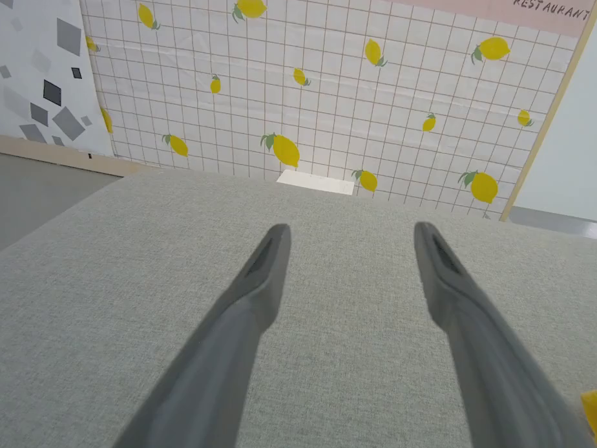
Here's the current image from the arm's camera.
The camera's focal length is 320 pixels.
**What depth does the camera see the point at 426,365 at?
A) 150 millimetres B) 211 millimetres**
B

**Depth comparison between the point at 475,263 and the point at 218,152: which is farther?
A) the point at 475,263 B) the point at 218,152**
B

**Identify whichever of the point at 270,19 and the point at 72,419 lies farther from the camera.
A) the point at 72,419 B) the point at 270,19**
B

